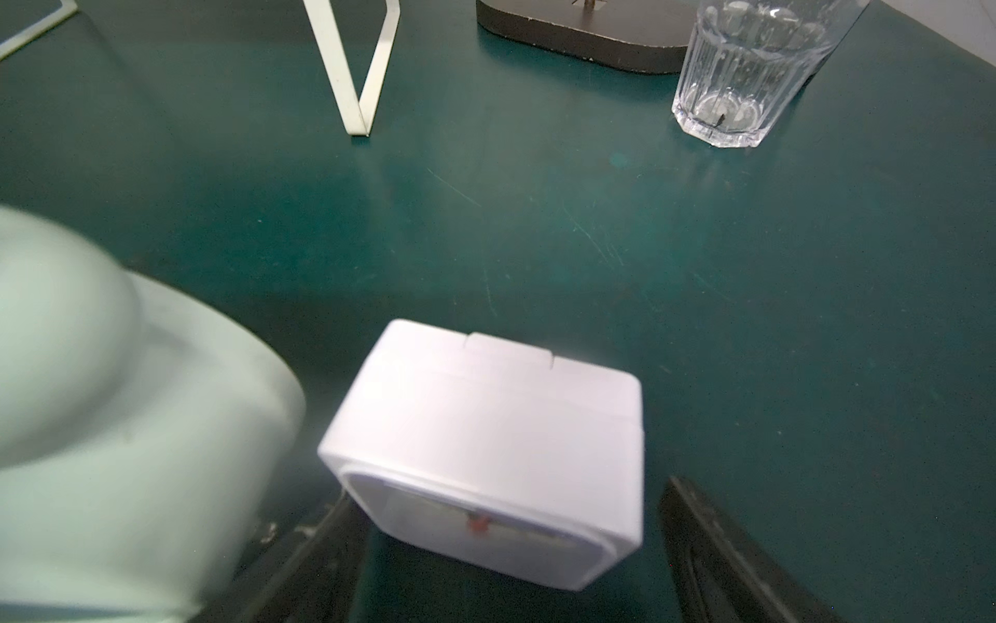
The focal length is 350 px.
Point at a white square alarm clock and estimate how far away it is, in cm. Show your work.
Position in the image: (482, 444)
Opposite edges: (339, 409), (642, 495)
Size in the image = sqrt((642 - 339)**2 + (495 - 409)**2) = 315 px
Physical size ~ 6.4 cm
Distance from the camera = focal length * physical size / size in the image = 350 * 6.4 / 315 = 7.1 cm
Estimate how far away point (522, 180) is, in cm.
21.2
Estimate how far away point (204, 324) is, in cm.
7.3
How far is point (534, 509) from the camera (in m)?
0.065
